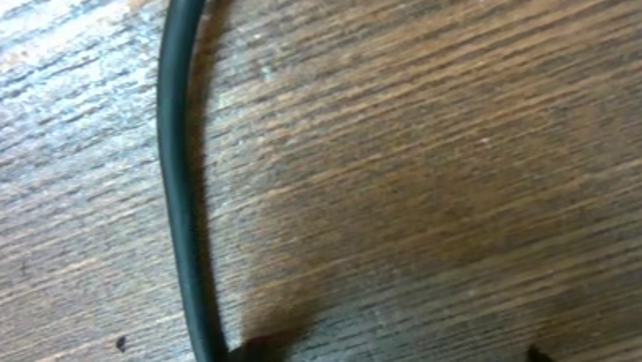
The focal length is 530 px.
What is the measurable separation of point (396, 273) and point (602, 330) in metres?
0.038

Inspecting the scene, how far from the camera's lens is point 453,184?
0.080 metres

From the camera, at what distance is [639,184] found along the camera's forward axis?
0.248 ft

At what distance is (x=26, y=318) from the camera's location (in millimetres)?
101

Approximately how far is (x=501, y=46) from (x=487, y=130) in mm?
12

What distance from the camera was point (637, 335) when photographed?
0.085m

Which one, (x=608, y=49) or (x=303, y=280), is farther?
(x=303, y=280)

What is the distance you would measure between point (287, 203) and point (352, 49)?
0.026 metres

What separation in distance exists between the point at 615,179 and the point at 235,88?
0.194 feet

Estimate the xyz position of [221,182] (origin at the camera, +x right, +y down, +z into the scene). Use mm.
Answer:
(-15, 0, 86)

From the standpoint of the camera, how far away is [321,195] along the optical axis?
84 millimetres

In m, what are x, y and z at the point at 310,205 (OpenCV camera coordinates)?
(-0.001, 0.004, 0.085)

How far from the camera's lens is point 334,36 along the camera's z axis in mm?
75

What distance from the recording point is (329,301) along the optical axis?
91 mm

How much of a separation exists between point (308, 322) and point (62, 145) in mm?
48

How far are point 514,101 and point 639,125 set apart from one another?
0.019 metres

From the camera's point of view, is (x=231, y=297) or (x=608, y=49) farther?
(x=231, y=297)

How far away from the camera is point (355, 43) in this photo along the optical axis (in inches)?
2.94

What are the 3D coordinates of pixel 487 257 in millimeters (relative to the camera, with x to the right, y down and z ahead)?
(27, 13, 84)

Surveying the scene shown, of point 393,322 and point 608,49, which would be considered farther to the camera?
point 393,322

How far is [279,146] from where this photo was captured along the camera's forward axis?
0.082m
